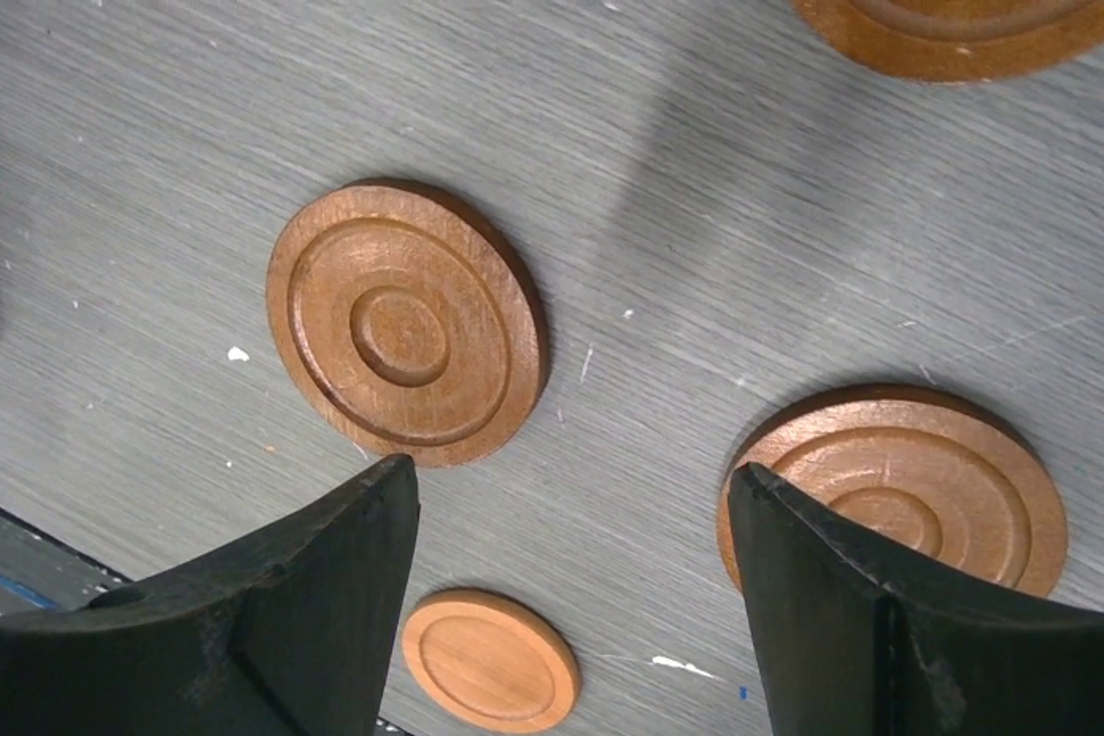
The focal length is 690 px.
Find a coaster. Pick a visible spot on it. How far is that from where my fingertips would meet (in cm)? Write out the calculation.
Where the fingertips would meet: pixel (572, 473), depth ≈ 14.9 cm
Coaster: pixel (904, 457), depth ≈ 21.7 cm
Forward = object depth - fingertip depth = 21.7 - 14.9 = 6.8 cm
Right of the fingertips ≈ 10.4 cm
Down from the fingertips ≈ 0.3 cm
Straight-line distance = √(forward² + right² + down²) = √(6.8² + 10.4² + 0.3²) = 12.4 cm
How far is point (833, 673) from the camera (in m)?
0.089
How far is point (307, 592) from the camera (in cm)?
9.1
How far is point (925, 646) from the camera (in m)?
0.065
